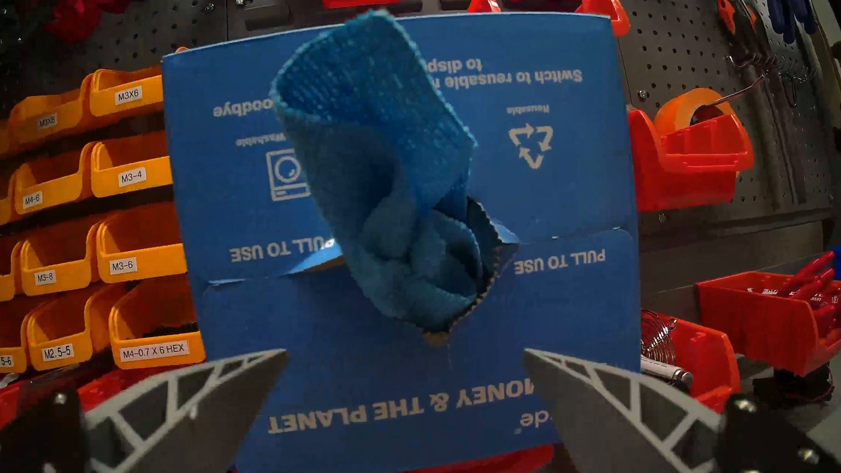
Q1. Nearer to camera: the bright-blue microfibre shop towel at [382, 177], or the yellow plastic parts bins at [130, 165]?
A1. the bright-blue microfibre shop towel

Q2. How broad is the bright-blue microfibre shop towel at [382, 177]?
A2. around 4.5cm

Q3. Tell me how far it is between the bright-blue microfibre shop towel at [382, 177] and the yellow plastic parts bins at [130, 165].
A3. around 30.5cm

